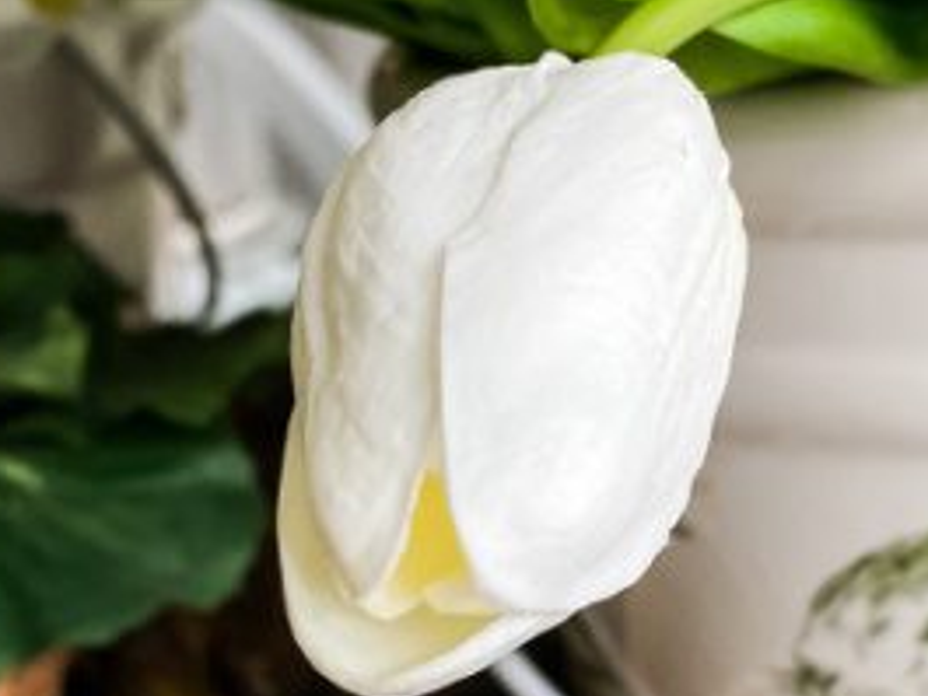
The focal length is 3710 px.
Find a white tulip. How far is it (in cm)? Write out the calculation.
Position in the image: (506, 365)
Endpoints: (372, 694), (632, 57)
Size in pixels = sqrt((632 - 372)^2 + (694 - 57)^2) = 688 px
True size: about 6.8 cm
Depth = focal length * true size / size in pixels = 3710 * 6.8 / 688 = 36.7 cm
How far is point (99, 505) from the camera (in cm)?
59.1
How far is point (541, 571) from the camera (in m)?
0.363
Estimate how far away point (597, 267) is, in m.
0.364
